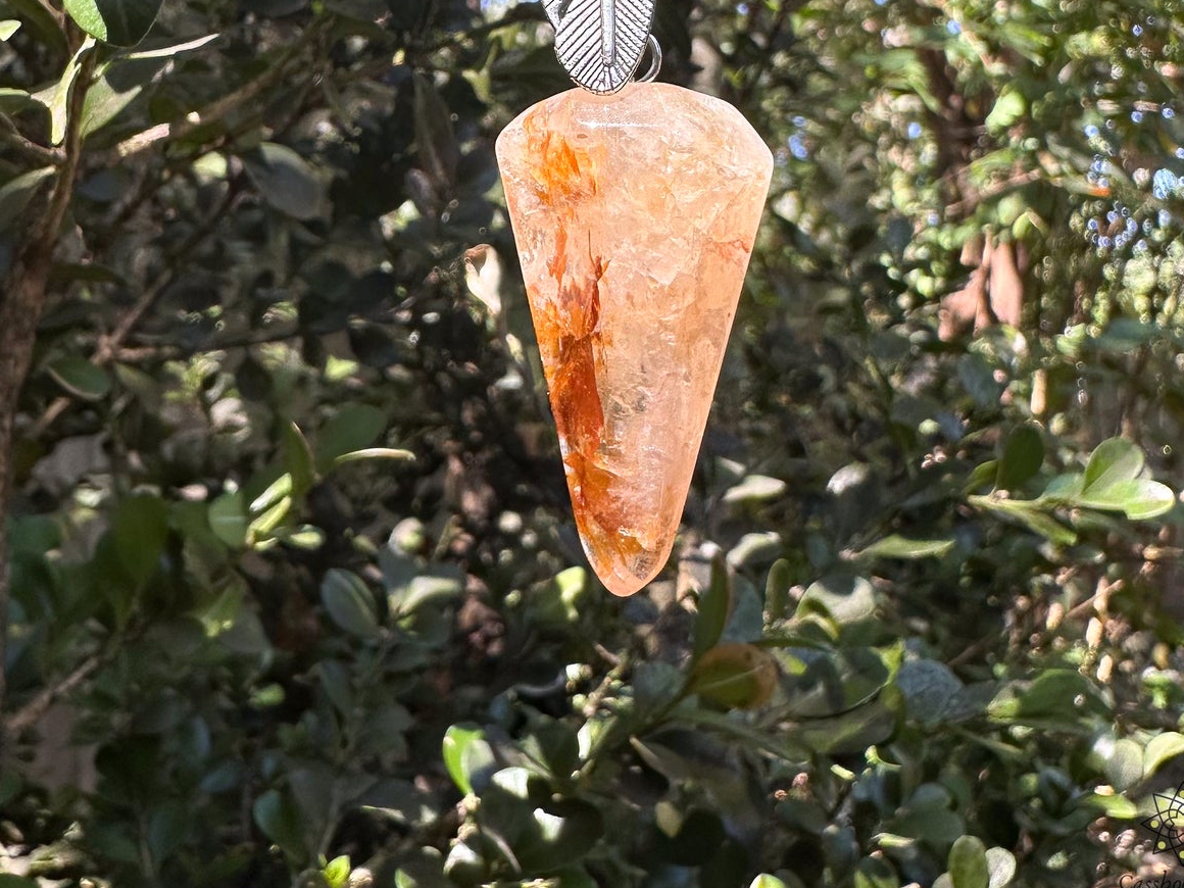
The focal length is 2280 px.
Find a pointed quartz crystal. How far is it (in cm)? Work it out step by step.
Location: (631, 293)
Opposite edges: (622, 594), (635, 85)
Apparent span = sqrt((635 - 622)^2 + (594 - 85)^2) = 509 px
True span ≈ 4.2 cm
Distance = focal length * true span / apparent span = 2280 * 4.2 / 509 = 18.8 cm
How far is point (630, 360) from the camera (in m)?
0.189
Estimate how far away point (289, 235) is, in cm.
28.5
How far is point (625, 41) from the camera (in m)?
0.189
